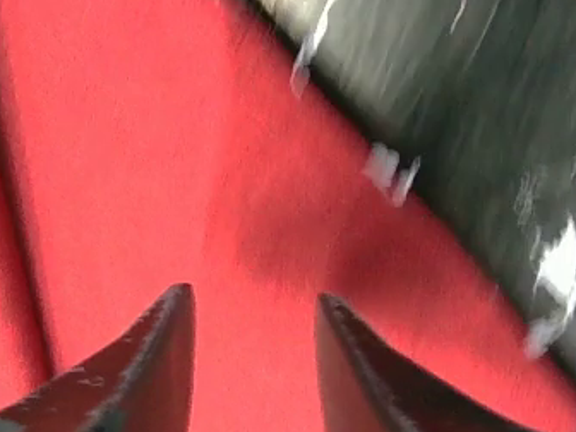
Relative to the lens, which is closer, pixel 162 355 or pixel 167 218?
pixel 162 355

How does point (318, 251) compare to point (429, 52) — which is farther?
point (318, 251)

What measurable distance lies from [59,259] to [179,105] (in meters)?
0.064

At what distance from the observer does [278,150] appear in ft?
0.486

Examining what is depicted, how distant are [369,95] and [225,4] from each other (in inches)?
1.37

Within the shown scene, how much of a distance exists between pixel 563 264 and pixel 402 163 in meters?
0.038

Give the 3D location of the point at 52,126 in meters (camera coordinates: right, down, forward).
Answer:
(-0.059, -0.023, 0.166)

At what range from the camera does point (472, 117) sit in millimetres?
131

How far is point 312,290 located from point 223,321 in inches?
1.12

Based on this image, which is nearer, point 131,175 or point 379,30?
point 379,30

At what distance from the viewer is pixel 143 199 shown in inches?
6.57

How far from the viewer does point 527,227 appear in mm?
138

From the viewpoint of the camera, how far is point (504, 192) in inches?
5.35

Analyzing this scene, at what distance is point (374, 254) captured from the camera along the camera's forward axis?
15.2cm

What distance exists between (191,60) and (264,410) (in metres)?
0.098

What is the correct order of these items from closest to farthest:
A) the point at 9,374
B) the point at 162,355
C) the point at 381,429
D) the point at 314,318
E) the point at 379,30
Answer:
the point at 381,429
the point at 162,355
the point at 379,30
the point at 314,318
the point at 9,374

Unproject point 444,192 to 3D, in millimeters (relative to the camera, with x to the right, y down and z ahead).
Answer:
(32, -5, 140)

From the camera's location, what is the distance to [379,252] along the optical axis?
0.497 feet

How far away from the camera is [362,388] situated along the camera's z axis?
0.298 ft

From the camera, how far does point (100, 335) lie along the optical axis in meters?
0.194

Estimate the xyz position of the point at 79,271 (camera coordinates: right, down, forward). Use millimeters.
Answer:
(-58, 16, 185)

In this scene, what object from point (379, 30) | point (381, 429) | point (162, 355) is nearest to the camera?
point (381, 429)
